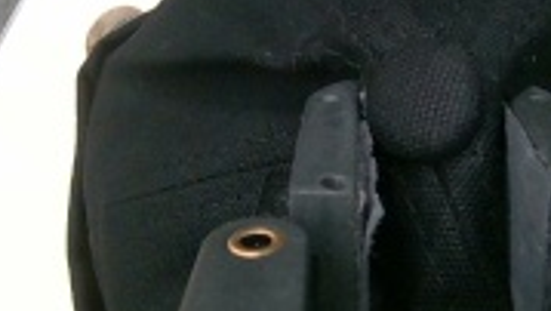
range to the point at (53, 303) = 43.2 centimetres
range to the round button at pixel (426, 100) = 9.3 centimetres
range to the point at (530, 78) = 10.3 centimetres
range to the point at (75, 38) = 47.9 centimetres
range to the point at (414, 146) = 9.2 centimetres
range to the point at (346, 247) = 7.9 centimetres
